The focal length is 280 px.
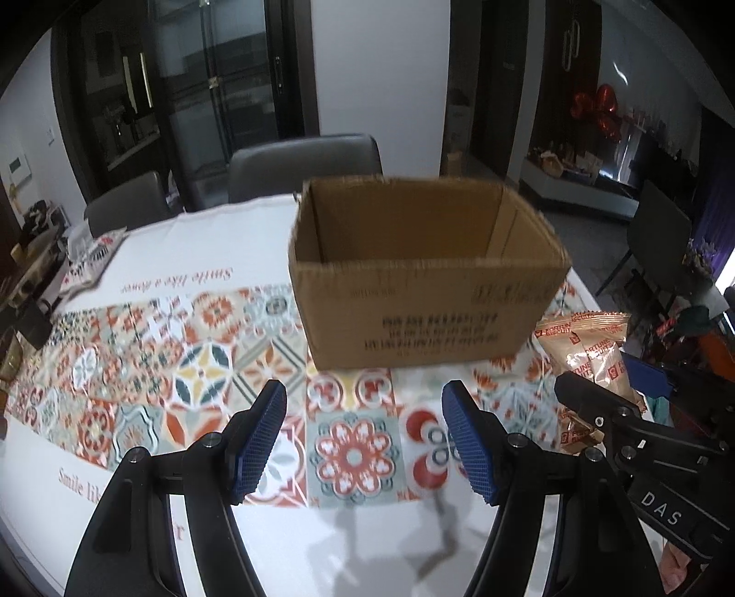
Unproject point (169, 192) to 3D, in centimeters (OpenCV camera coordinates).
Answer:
(-172.2, -106.2, 190.2)

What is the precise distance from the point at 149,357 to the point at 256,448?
13.72 inches

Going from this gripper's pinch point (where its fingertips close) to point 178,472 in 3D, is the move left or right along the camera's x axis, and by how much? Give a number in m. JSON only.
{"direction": "left", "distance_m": 0.057}

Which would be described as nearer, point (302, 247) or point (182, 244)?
point (302, 247)

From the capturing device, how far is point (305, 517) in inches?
7.90

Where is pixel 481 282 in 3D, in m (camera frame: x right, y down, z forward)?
(0.086, -0.022, 0.196)

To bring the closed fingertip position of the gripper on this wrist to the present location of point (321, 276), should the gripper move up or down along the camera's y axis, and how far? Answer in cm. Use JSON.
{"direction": "up", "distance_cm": 5.9}

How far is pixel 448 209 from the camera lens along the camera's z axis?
0.987 ft

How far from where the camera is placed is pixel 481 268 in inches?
7.27

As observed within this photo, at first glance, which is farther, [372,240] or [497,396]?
[372,240]

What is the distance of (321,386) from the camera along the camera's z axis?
11.36 inches

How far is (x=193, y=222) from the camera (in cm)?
53.5

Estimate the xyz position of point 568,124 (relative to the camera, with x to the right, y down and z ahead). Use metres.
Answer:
(1.742, -1.611, 1.527)

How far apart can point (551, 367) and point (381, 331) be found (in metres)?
0.227

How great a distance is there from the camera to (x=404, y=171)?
1279 millimetres

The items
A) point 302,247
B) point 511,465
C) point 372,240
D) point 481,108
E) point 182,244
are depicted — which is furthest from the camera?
point 481,108

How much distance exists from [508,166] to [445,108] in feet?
5.334

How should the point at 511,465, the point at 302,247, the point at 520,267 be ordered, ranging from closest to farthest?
the point at 511,465
the point at 520,267
the point at 302,247

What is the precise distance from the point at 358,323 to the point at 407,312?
0.041 m

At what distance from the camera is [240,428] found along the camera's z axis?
0.082 metres

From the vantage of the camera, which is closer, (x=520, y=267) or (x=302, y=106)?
(x=520, y=267)

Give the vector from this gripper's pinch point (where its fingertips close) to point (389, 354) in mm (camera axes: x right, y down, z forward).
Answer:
(24, 6, 140)

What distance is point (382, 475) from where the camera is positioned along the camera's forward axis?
0.228m

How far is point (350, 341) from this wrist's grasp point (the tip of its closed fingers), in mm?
120

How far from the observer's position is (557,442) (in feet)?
0.753

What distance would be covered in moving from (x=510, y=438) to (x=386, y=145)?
4.507 ft

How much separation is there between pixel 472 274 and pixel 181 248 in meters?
0.534
